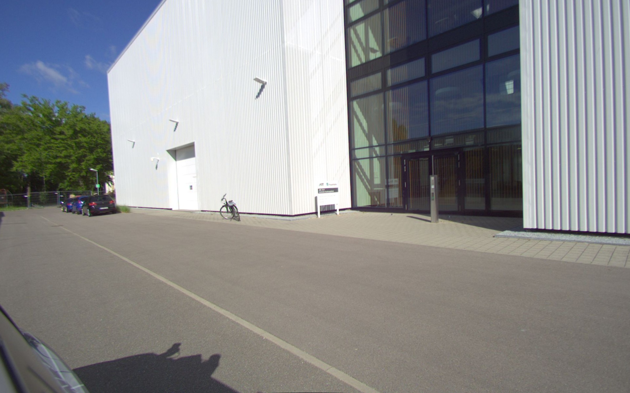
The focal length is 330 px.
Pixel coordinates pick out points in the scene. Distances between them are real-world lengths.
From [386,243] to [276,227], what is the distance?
16.4 feet

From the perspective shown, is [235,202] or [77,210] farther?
[77,210]

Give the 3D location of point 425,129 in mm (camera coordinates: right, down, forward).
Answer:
(4719, -2616, 13407)

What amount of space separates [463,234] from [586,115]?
11.1 feet

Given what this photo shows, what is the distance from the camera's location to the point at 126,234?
478 inches

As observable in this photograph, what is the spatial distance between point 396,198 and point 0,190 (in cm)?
6364

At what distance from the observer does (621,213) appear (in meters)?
6.41

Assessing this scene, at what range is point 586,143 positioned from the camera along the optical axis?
22.0 ft

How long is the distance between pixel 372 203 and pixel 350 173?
2.46 meters

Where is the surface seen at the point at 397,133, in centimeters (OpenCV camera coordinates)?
(383, -265, 1427)

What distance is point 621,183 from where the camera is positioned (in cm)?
639

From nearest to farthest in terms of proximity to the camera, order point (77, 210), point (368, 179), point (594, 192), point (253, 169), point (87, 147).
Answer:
1. point (594, 192)
2. point (253, 169)
3. point (368, 179)
4. point (77, 210)
5. point (87, 147)

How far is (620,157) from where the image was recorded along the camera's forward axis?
6370mm

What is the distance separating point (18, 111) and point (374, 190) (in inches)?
2199

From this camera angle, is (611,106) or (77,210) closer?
(611,106)

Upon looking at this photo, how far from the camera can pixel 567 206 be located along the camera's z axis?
22.9 feet

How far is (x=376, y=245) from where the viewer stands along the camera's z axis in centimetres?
730

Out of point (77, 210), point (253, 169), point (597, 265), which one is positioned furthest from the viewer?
point (77, 210)

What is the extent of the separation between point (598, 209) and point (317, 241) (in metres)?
5.98

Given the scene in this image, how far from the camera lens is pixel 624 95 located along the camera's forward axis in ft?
20.6

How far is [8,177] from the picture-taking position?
2025 inches

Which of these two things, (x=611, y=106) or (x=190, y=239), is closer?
(x=611, y=106)

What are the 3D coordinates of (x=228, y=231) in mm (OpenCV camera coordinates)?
(-2738, 1180, 11037)
